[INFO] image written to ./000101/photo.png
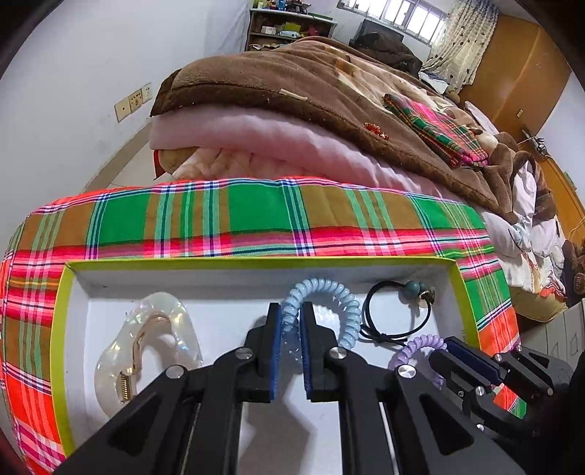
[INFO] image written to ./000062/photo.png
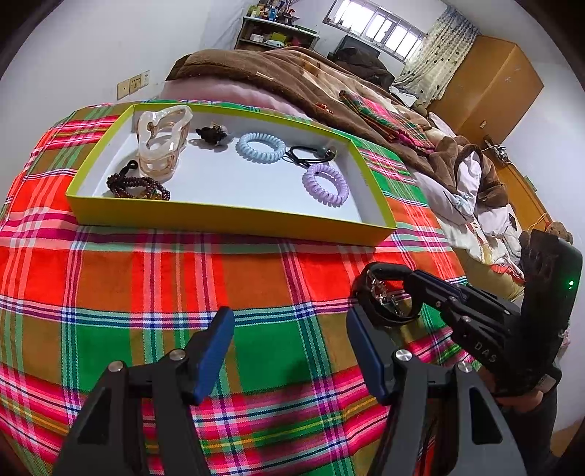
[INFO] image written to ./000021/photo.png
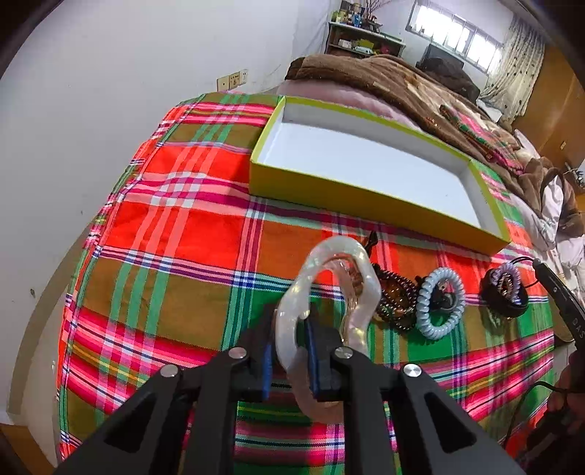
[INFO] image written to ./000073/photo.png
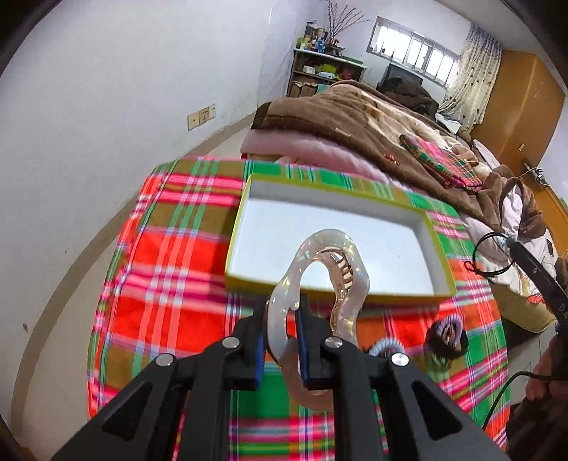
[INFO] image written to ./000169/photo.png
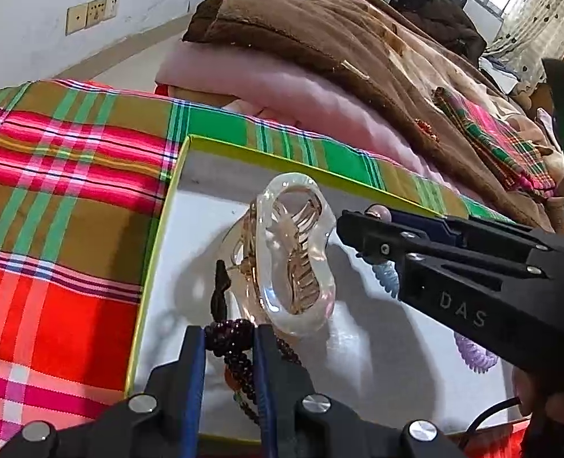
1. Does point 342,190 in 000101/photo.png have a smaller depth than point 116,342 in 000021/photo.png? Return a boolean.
False
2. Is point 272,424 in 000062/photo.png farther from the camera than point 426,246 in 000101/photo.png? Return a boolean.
False
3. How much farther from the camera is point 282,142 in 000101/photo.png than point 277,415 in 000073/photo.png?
12.8cm
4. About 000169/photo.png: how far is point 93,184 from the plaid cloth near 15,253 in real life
Approximately 6.1cm
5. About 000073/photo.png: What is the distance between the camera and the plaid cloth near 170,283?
Approximately 19.4cm
